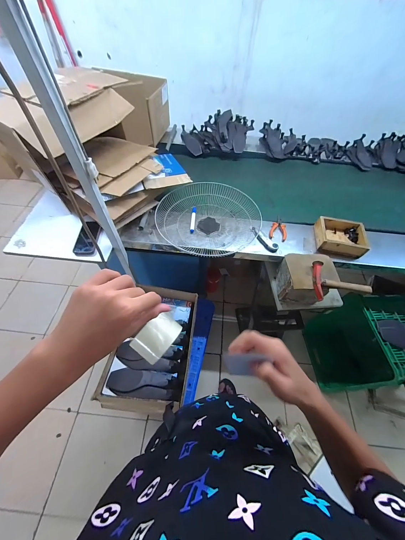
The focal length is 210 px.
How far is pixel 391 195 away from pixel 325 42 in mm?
1350

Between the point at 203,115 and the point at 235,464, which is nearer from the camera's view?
the point at 235,464

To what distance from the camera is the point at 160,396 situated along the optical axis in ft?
2.38

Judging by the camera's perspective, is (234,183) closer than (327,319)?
Yes

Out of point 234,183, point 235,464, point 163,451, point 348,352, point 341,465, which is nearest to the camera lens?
point 235,464

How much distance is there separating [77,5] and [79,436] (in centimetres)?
275.2

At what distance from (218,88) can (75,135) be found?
5.851ft

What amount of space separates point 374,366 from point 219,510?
1.54 meters

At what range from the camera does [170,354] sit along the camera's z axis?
81.1cm

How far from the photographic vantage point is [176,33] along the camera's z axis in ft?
5.19

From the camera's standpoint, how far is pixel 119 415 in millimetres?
1190

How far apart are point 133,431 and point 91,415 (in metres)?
0.26

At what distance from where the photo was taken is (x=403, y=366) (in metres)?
0.87

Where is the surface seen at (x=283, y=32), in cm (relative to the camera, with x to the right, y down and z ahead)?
(57.2, -167.4, 148.5)

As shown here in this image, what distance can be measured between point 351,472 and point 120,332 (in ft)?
1.29

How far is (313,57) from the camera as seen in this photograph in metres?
1.65

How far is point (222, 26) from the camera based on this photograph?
1499mm

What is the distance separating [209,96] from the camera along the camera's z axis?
5.969 ft

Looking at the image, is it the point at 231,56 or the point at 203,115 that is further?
the point at 203,115

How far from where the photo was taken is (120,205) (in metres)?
0.82

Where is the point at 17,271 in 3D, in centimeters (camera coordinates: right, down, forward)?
(-160.2, 1.7, 182.1)

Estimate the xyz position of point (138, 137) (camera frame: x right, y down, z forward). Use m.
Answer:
(-0.334, -0.697, 1.105)

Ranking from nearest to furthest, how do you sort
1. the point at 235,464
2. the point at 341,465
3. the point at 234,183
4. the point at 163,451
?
the point at 235,464
the point at 341,465
the point at 163,451
the point at 234,183
